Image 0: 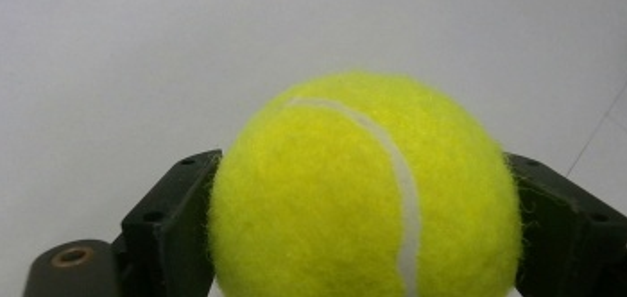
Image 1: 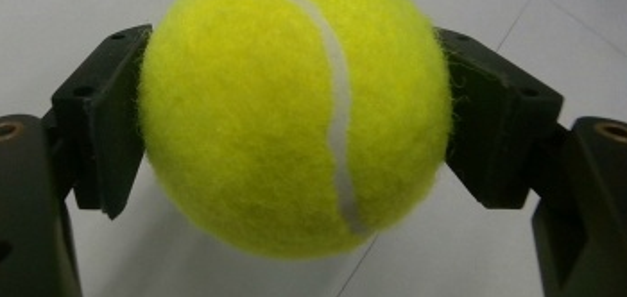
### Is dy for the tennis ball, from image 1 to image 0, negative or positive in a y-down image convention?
positive

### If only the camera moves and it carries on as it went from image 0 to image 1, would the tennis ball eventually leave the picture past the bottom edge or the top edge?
the top edge

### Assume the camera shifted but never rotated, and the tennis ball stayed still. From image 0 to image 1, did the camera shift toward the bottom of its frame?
yes

